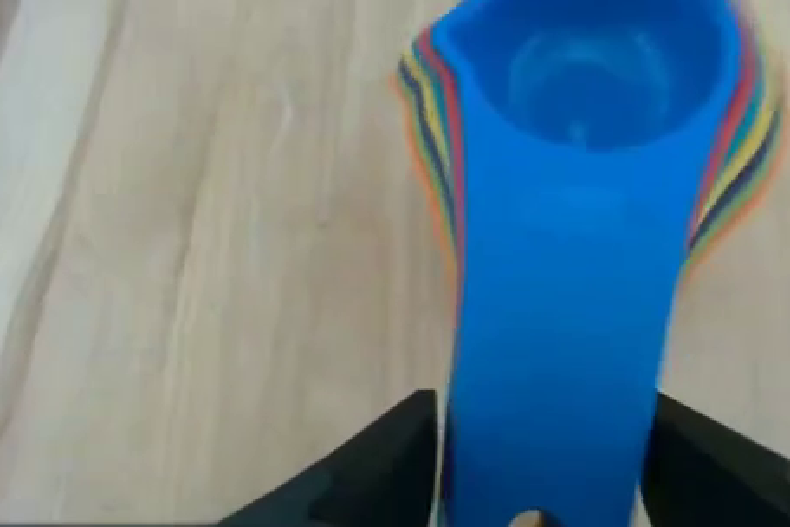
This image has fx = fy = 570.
[request] The light blue cup seen at (588, 78) — how much sideways and how much up or down to line up? Write numbers in words.
[reply] One centimetre to the right, then six centimetres up
[request] sideways and vertical correction to aim the gripper at the stacked handles seen at (553, 375)? Write numbers in words.
[reply] Zero centimetres to the right, then two centimetres up
